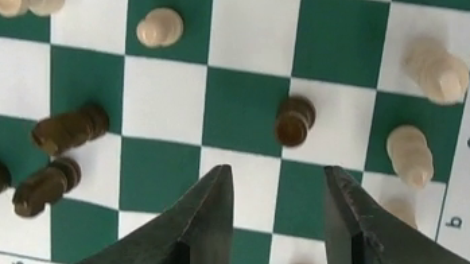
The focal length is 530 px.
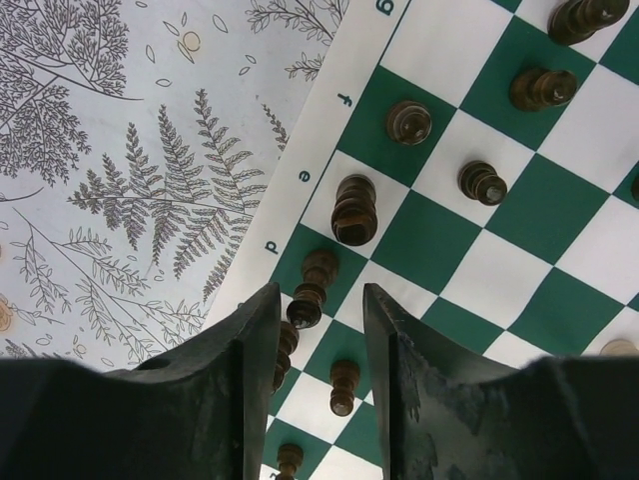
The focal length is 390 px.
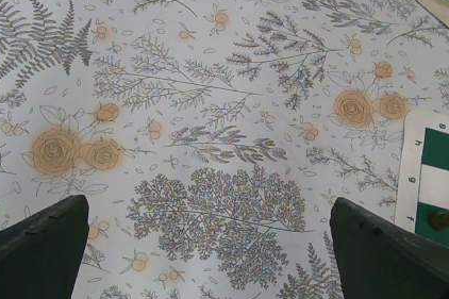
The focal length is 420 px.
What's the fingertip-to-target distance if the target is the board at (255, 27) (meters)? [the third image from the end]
0.095 metres
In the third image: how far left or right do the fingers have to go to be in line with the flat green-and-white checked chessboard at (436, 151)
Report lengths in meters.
Right by 0.218 metres
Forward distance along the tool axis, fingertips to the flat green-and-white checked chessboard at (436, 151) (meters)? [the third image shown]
0.178 metres
